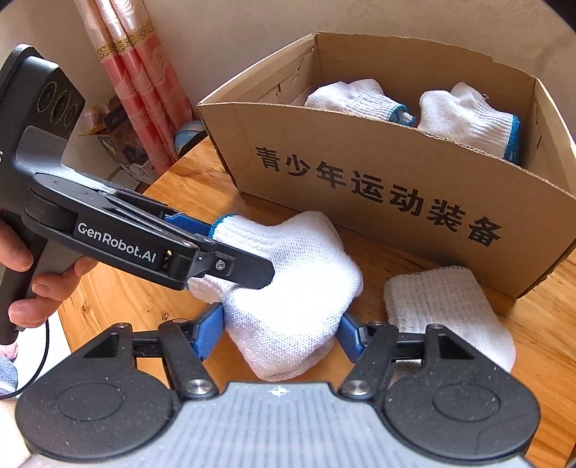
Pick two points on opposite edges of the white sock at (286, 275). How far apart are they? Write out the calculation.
Actual span ≈ 8.3 cm
Opposite edges: (225, 324), (338, 235)
Span in pixels = √((338 - 225)² + (324 - 235)²) = 144 px
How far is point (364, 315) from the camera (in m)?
0.18
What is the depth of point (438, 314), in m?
0.14
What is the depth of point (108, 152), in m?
1.19
